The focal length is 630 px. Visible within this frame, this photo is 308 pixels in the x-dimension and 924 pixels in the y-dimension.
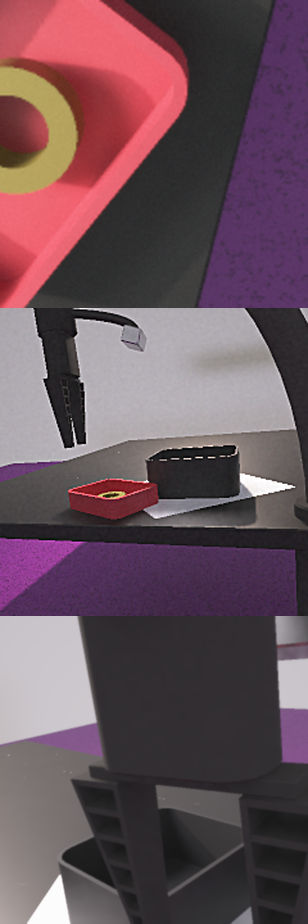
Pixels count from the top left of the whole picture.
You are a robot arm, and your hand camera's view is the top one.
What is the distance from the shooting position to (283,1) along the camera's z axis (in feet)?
2.818

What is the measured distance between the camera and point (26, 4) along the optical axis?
263mm

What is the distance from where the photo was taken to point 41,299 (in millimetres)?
316

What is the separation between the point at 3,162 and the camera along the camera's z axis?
272 millimetres

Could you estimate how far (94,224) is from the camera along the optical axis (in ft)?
0.985
